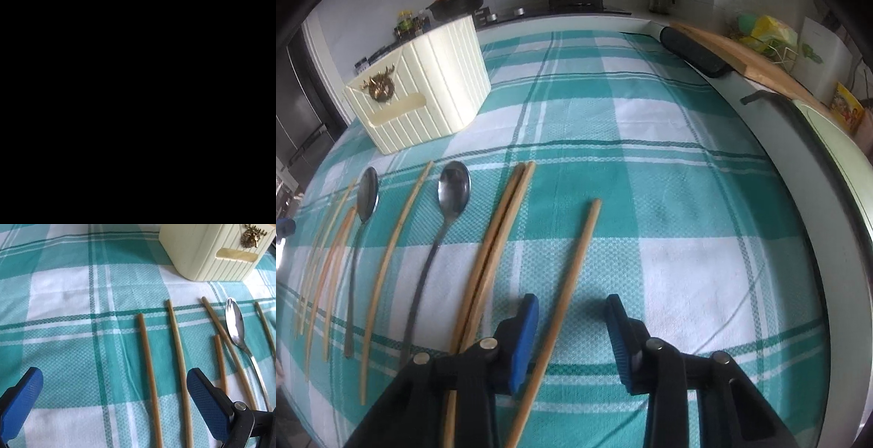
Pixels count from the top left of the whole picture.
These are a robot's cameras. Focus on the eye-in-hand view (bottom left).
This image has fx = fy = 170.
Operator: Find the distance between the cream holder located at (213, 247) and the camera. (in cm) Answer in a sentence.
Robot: Along the camera's viewing axis, the cream holder located at (213, 247) is 18.1 cm out.
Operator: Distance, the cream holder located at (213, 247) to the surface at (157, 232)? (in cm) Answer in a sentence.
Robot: The distance separating the cream holder located at (213, 247) and the surface at (157, 232) is roughly 14.7 cm.
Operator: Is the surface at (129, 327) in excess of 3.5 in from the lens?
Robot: yes
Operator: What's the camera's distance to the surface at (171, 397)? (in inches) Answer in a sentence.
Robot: From the lens, the surface at (171, 397) is about 6.3 in away.
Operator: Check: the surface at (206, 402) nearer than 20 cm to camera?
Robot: yes
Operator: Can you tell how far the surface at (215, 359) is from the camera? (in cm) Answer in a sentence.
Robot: From the lens, the surface at (215, 359) is about 18.7 cm away.
